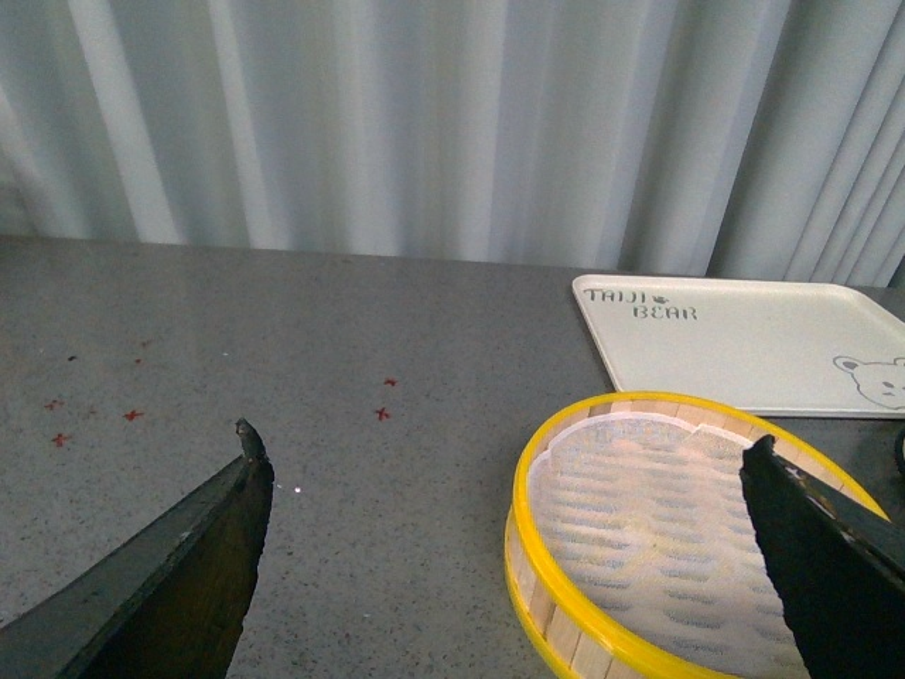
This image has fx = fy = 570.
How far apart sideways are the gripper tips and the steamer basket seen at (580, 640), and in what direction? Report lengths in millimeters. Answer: Right by 54 mm
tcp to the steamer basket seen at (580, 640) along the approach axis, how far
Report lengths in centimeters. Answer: Around 8.7 cm
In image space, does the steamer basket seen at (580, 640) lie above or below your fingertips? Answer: Below
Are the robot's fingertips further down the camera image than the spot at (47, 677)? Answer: No
